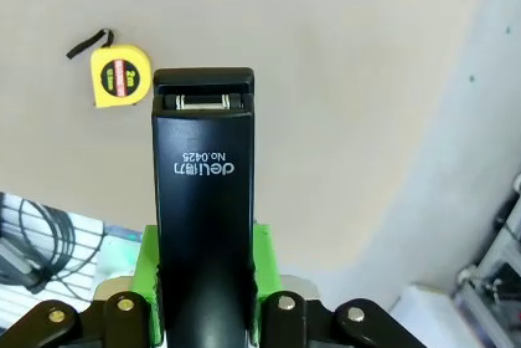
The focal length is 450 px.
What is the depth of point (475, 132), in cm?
131.6
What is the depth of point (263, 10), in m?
0.436
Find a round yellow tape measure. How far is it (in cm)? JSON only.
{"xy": [120, 67], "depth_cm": 46.4}
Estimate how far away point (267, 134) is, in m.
0.481
